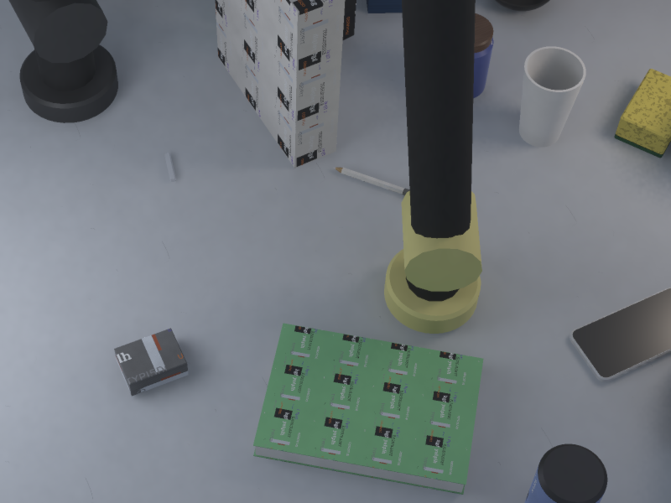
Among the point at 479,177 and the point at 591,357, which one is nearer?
the point at 591,357

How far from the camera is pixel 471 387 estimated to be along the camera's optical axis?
139.9 centimetres

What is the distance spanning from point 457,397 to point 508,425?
0.212 feet

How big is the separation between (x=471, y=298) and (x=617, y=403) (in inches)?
7.64

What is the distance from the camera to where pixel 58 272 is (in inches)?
58.75

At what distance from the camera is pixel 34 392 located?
140.4 centimetres

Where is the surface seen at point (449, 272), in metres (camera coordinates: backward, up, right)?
(-1.377, -0.022, 0.119)

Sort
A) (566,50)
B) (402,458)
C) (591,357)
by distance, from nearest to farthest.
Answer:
(402,458), (591,357), (566,50)

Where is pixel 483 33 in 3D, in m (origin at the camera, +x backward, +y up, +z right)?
(-1.591, 0.264, 0.179)

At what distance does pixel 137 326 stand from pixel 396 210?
0.336m

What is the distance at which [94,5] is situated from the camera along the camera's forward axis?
58.87 inches

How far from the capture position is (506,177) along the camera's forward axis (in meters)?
1.596

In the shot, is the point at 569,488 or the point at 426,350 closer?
the point at 569,488

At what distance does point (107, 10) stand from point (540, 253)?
658 millimetres

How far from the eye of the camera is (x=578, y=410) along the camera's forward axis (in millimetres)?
1416

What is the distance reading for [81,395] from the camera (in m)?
1.404

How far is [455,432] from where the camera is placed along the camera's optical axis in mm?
1367
